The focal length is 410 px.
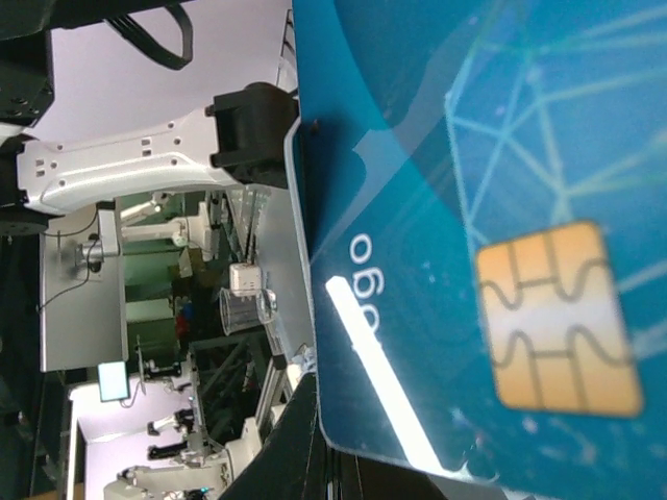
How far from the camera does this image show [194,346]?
3.377 m

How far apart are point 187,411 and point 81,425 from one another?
0.770 metres

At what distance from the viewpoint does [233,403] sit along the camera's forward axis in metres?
3.149

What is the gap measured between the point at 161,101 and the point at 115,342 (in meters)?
0.522

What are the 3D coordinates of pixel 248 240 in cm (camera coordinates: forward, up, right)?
(96.4, 1.6, -19.2)

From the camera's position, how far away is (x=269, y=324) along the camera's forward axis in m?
0.844

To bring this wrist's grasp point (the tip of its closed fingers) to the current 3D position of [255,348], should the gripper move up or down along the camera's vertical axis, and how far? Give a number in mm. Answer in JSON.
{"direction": "down", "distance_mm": 717}

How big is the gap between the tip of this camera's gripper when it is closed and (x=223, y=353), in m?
3.532

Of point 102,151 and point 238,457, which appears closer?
point 102,151

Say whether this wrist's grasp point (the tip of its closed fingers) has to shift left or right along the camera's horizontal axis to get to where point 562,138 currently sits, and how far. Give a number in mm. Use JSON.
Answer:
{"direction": "right", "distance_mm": 24}

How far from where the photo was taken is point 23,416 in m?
2.717

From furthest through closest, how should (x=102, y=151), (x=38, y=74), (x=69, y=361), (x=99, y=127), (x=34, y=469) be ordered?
(x=34, y=469) > (x=69, y=361) > (x=99, y=127) > (x=102, y=151) > (x=38, y=74)

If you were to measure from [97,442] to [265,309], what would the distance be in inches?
127.48

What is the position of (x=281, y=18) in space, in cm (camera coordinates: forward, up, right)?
(62.1, 35.0, -7.4)

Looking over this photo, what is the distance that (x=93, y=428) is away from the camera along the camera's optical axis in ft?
10.371

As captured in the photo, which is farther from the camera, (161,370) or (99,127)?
(161,370)

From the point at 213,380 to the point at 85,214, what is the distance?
266.5 centimetres

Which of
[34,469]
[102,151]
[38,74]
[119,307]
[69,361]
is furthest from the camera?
[34,469]

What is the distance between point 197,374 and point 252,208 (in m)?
2.528

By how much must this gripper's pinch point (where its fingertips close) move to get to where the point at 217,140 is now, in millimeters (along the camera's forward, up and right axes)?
(264, 128, -100)

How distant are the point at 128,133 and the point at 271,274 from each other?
46.4 centimetres

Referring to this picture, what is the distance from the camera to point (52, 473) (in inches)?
107.04

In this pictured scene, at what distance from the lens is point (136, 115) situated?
0.639 m

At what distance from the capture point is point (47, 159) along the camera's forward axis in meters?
0.372

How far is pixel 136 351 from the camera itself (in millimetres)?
3297

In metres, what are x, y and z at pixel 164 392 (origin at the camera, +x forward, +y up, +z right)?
(3.226, -1.150, -1.318)

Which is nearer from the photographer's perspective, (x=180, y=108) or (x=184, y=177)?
(x=184, y=177)
